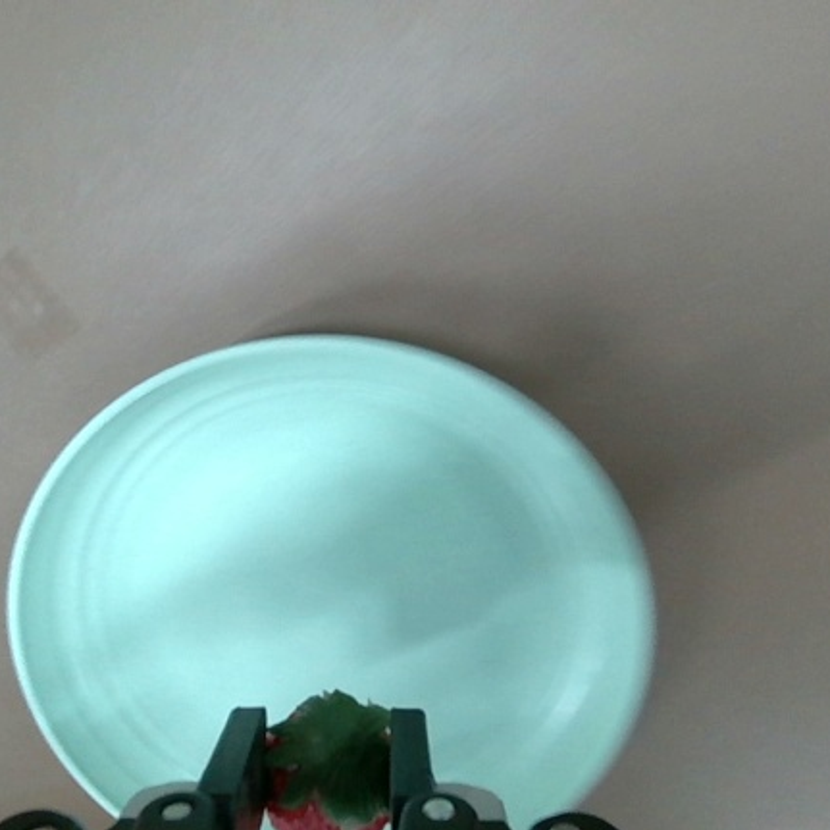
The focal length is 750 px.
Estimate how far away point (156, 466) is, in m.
0.234
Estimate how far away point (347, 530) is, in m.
0.243
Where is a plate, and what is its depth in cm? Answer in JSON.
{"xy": [295, 518], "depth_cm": 24.2}
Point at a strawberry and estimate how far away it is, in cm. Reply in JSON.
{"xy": [330, 752], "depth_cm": 15.0}
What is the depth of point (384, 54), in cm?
20.4
